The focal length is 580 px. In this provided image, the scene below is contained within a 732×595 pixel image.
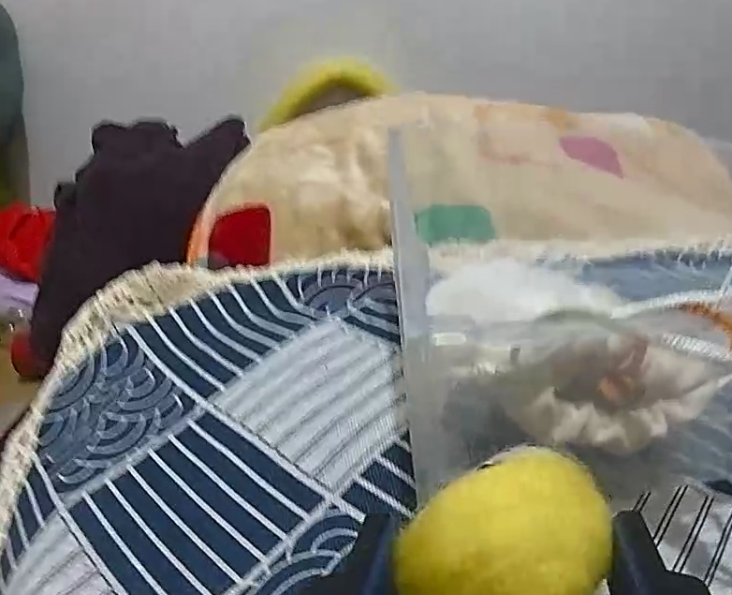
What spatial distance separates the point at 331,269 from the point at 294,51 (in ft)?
4.055

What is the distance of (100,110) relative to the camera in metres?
1.401

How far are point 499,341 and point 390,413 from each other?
0.097 meters

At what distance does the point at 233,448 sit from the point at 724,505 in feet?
0.568

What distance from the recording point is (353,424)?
20.6cm

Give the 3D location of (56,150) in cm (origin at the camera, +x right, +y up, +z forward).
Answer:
(-90.0, 43.6, 144.0)

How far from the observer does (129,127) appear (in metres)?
0.759

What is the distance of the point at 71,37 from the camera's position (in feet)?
4.198

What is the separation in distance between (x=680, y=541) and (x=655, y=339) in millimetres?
76

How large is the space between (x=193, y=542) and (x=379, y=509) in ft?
0.207

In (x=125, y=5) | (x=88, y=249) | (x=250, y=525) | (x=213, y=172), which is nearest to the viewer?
(x=250, y=525)

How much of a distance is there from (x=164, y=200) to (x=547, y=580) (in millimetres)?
633

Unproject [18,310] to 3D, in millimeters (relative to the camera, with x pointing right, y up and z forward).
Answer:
(-555, 3, 790)

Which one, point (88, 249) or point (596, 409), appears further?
point (88, 249)

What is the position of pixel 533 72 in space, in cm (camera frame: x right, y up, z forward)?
(40.8, 60.8, 140.5)

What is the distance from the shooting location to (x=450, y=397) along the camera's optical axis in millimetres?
132

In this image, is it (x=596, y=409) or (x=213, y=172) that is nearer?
(x=596, y=409)

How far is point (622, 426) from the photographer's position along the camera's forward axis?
0.469 feet

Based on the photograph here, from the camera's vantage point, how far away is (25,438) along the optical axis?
0.231 meters

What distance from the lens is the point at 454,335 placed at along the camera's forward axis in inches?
4.76

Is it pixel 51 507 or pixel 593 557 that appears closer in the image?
pixel 593 557

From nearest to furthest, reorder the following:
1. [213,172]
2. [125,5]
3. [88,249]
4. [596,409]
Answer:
[596,409], [88,249], [213,172], [125,5]

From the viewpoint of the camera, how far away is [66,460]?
0.670ft
